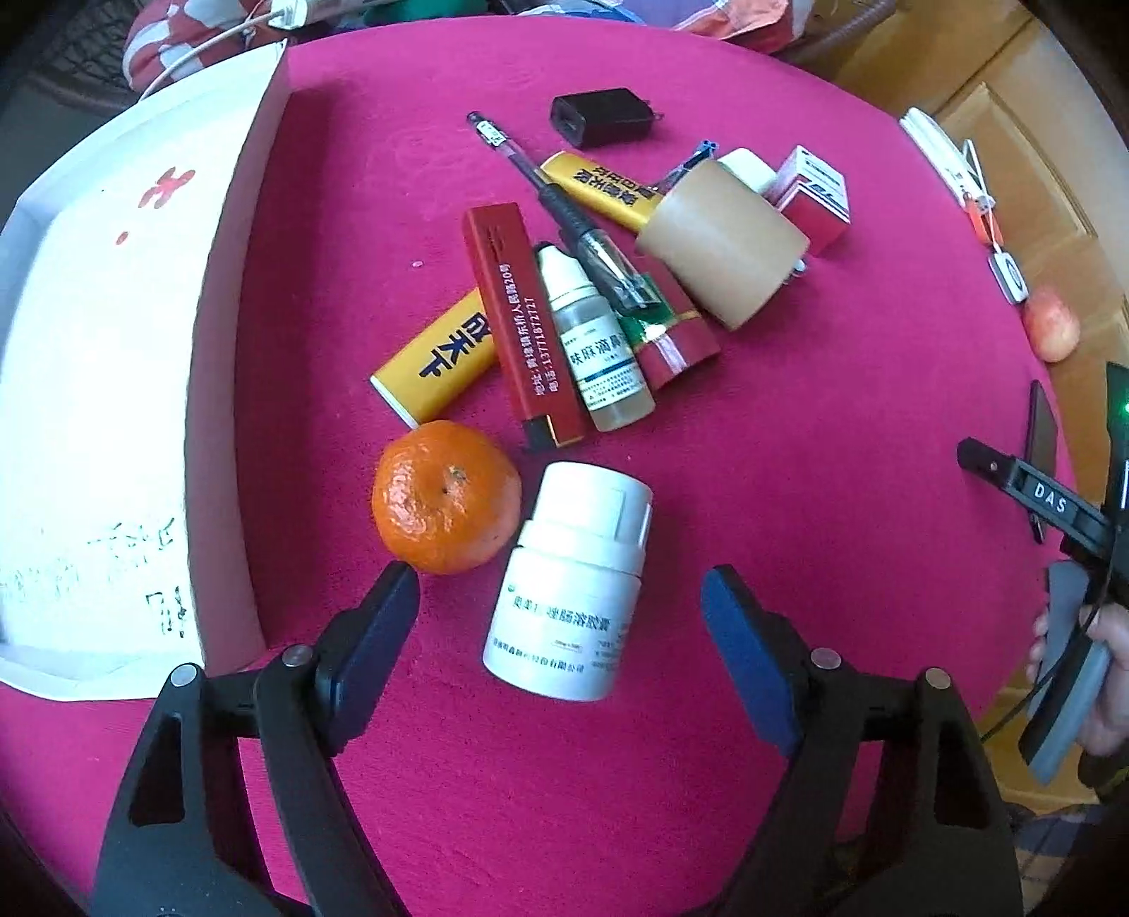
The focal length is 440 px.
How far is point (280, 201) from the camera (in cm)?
13.6
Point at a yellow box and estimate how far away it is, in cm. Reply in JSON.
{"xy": [437, 360], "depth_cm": 12.7}
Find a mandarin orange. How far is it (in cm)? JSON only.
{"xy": [445, 497], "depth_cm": 10.4}
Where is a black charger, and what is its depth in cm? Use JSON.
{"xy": [599, 116], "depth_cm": 15.2}
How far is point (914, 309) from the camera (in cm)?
19.6
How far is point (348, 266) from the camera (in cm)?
13.7
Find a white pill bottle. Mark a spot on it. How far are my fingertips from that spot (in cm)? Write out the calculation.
Where the fingertips would meet: at (557, 574), depth: about 13.1 cm
White pill bottle: at (571, 592), depth: about 9.8 cm
Forward = object depth - fingertip depth = 9.8 - 13.1 = -3.3 cm
Right of the fingertips: about 0.3 cm
Down from the fingertips: about -0.4 cm
Total distance = sqrt(forward^2 + right^2 + down^2) = sqrt((-3.3)^2 + 0.3^2 + (-0.4)^2) = 3.3 cm
